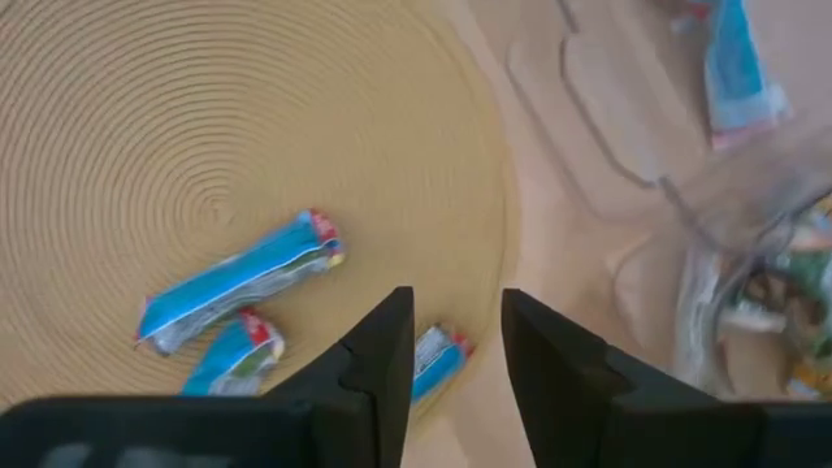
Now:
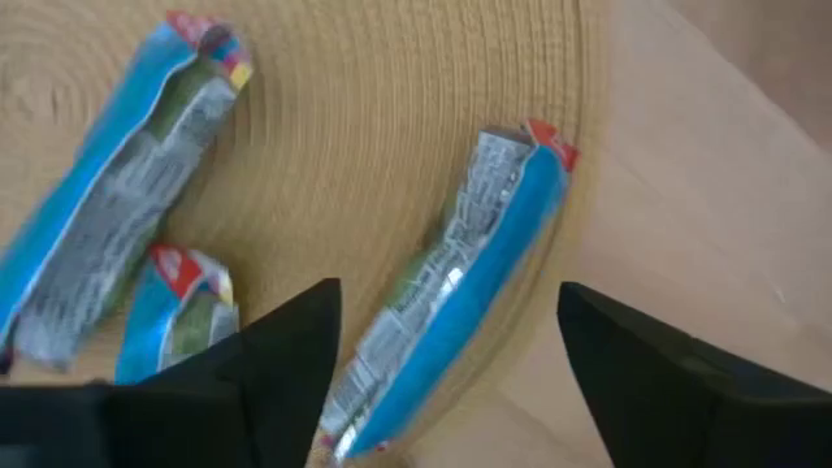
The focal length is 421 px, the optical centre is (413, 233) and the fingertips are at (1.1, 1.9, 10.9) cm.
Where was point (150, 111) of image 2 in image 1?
[288, 261]
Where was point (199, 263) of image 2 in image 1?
[269, 330]
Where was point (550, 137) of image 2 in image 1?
[462, 340]
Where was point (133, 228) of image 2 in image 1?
[240, 299]
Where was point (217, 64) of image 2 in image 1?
[328, 250]
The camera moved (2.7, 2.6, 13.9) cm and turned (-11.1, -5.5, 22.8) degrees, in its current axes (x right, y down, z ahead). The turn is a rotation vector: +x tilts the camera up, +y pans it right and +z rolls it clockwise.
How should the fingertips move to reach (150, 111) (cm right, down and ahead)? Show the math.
Match in image 1: (288, 261)
Lens distortion: small
Without the rotation = (288, 261) rotated by (11.1, 5.5, -22.8) degrees = (335, 219)
Parallax in x = 335 − 150 = 185 px
Pixels from centre = 335 − 413 = -78 px
Depth = (focal length × move right − pixels from centre × move ahead) ÷ parallax = (421 × 2.7 − (-78) × 13.9) ÷ 185 = (1136.7 − (-1084.2)) ÷ 185 = 2220.9 ÷ 185 = 12.0 cm
Right of the camera = (x − centre x) × depth ÷ focal length = (150 − 413) × 12.0 ÷ 421 = -7.5 cm
Down from the camera = (y − centre y) × depth ÷ focal length = (111 − 233) × 12.0 ÷ 421 = -3.5 cm
Offset = (right, down, depth) − fingertips = (-7.5, -3.5, 12.0) − (1.1, 1.9, 10.9) = (-8.6, -5.4, 1.1) cm
Would closing now pinch that exact spot? no
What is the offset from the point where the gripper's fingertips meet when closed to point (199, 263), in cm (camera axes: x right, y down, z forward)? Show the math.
Match in image 1: (269, 330)
Lens distortion: small
Without the rotation = (269, 330) rotated by (11.1, 5.5, -22.8) degrees = (346, 285)
Parallax in x = 346 − 199 = 147 px
Pixels from centre = 346 − 413 = -67 px
Depth = (focal length × move right − pixels from centre × move ahead) ÷ parallax = (421 × 2.7 − (-67) × 13.9) ÷ 147 = (1136.7 − (-931.3)) ÷ 147 = 2068 ÷ 147 = 14.1 cm
Right of the camera = (x − centre x) × depth ÷ focal length = (199 − 413) × 14.1 ÷ 421 = -7.2 cm
Down from the camera = (y − centre y) × depth ÷ focal length = (263 − 233) × 14.1 ÷ 421 = 1.0 cm
Offset = (right, down, depth) − fingertips = (-7.2, 1.0, 14.1) − (1.1, 1.9, 10.9) = (-8.3, -0.9, 3.2) cm
Would closing now pinch that exact spot? no
